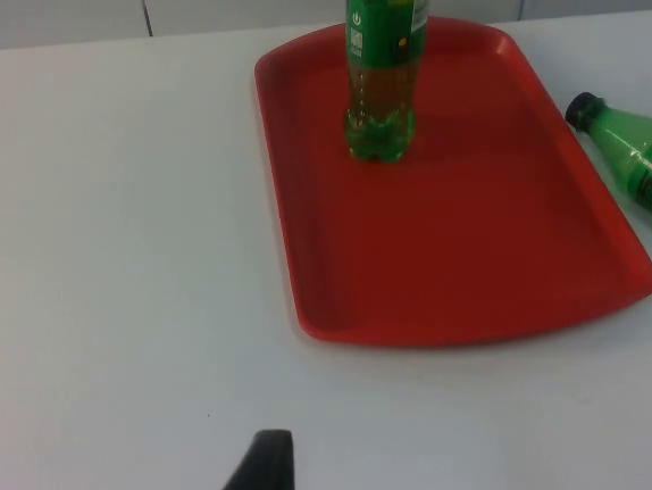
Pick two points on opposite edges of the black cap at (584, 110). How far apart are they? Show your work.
Actual size ≈ 2.4 cm
Edges: (572, 101), (594, 118)
Size in pixels = √((594 - 572)² + (118 - 101)²) = 28 px
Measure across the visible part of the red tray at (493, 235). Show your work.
Actual size ≈ 25.7 cm
Edges: (279, 207), (584, 153)
Size in pixels = √((584 - 279)² + (207 - 153)²) = 310 px
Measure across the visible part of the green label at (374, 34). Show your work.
Actual size ≈ 5.6 cm
Edges: (347, 34), (425, 34)
Size in pixels = 425 - 347 = 78 px
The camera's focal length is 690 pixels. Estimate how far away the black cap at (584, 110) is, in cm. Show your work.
Depth = focal length · actual size / size in pixels = 690 · 2.4 / 28 = 59.1 cm
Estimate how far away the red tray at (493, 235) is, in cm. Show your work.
Depth = focal length · actual size / size in pixels = 690 · 25.7 / 310 = 57.2 cm
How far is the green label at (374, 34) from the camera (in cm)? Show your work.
Depth = focal length · actual size / size in pixels = 690 · 5.6 / 78 = 49.5 cm
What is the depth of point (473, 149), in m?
0.598
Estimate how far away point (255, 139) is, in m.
0.616
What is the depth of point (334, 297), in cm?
49.7
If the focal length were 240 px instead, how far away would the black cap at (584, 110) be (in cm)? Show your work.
Depth = focal length · actual size / size in pixels = 240 · 2.4 / 28 = 20.6 cm
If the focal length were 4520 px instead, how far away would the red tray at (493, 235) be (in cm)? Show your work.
Depth = focal length · actual size / size in pixels = 4520 · 25.7 / 310 = 374.7 cm
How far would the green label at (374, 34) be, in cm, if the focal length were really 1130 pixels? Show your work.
Depth = focal length · actual size / size in pixels = 1130 · 5.6 / 78 = 81.1 cm
